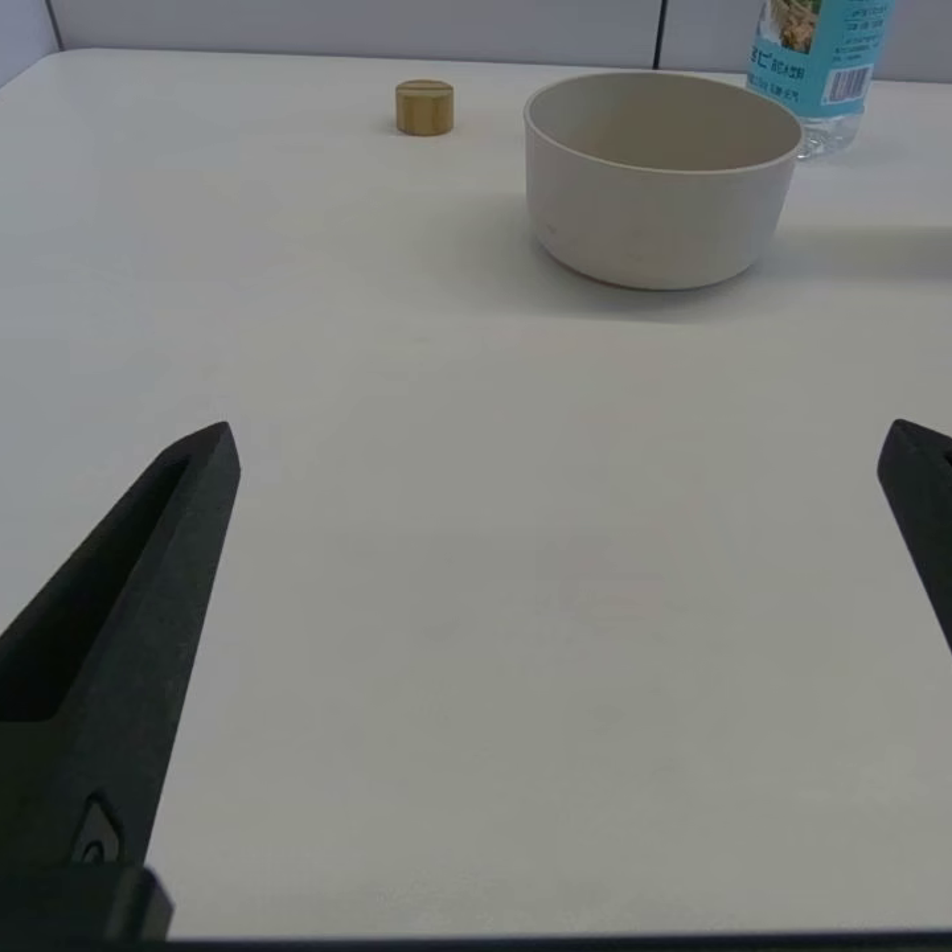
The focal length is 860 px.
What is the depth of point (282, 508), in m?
0.27
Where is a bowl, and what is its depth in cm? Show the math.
Position in the image: (652, 226)
Edge pixels: (525, 181), (790, 181)
Span in the image = 790 - 525 = 265 px
Actual span ≈ 10.3 cm
Depth = focal length × actual span / span in the image = 860 × 10.3 / 265 = 33.4 cm
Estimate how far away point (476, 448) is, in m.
0.29
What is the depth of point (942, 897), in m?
0.18
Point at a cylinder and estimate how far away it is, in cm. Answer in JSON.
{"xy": [425, 109], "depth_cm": 46.3}
